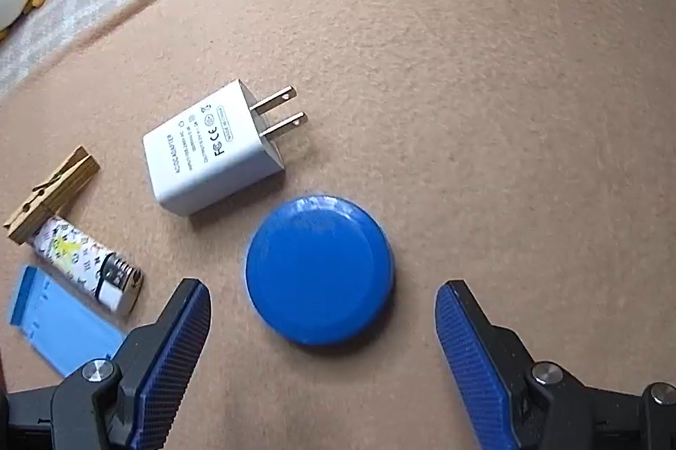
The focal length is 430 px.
To get the wooden clothespin more centred, should the arm rotate the camera a bit right? Answer: no
Which side of the wooden clothespin, right or left as the camera sees it, would you poke so that it slides farther from the charger? Answer: right
